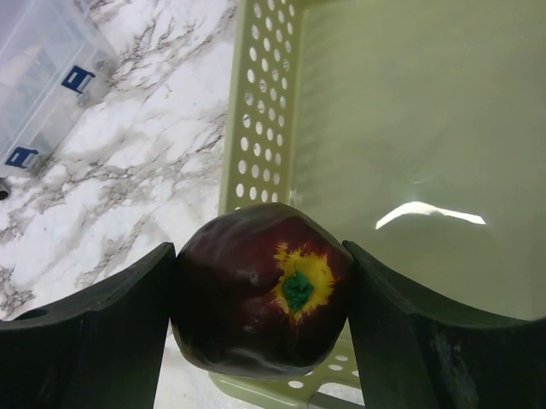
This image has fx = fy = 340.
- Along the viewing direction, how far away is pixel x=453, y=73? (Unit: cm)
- 22.7 cm
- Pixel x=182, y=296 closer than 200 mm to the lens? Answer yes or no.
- yes
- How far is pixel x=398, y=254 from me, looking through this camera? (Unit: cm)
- 23.2 cm
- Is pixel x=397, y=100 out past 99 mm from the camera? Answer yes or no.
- yes
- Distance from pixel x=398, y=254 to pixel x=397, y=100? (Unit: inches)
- 4.4 in
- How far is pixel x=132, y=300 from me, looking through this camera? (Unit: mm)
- 96 mm
